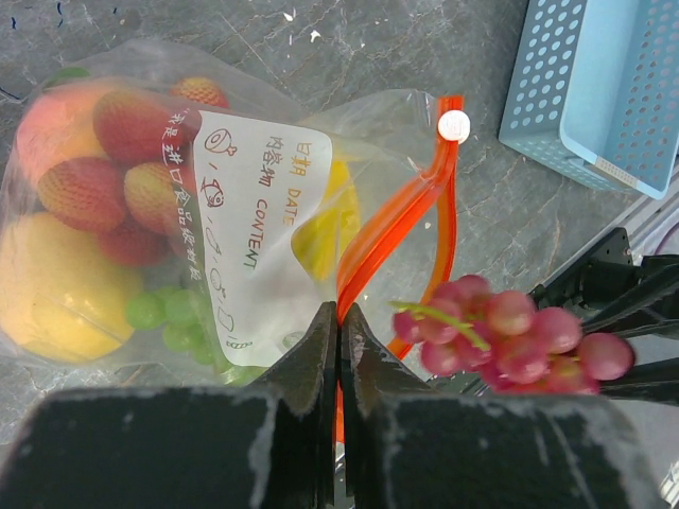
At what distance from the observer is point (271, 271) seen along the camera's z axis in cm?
17.3

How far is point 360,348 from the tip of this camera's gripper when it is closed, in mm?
51

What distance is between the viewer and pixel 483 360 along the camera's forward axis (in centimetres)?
16.3

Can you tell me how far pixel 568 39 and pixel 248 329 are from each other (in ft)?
1.33

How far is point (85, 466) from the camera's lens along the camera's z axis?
30 millimetres

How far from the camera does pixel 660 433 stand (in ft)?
2.27

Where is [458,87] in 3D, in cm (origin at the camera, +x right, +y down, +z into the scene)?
(11.5, -16.9, 41.9)

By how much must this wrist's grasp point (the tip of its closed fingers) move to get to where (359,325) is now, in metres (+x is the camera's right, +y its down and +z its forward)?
(0.006, 0.001, -0.032)

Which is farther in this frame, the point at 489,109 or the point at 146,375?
the point at 489,109

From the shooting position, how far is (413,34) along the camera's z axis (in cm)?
38.7

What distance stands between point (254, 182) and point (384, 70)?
0.834 ft

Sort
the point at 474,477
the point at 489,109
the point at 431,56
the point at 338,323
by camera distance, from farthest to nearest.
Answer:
the point at 489,109 > the point at 431,56 > the point at 338,323 > the point at 474,477

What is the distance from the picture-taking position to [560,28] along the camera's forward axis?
39.9 centimetres

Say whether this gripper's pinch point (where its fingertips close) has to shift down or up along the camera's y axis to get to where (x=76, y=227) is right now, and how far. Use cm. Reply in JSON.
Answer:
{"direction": "up", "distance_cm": 3.4}

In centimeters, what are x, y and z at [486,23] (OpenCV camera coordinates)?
(14.6, -24.0, 42.7)

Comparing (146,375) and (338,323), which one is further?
(146,375)

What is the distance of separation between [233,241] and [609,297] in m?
0.49

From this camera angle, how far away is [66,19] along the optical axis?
263mm

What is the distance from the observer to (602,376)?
6.33 inches

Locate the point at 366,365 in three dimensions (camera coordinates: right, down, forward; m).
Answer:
(0.004, 0.024, 0.088)

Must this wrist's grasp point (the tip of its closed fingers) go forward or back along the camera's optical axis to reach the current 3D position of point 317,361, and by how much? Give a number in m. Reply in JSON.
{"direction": "back", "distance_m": 0.058}

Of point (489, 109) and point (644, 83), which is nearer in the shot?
point (489, 109)

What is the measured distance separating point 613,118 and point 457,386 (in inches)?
15.93

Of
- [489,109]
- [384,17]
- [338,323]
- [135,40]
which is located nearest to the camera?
[338,323]

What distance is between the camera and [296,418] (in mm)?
41

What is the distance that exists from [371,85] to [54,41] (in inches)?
9.33

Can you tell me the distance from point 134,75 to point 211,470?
0.31m
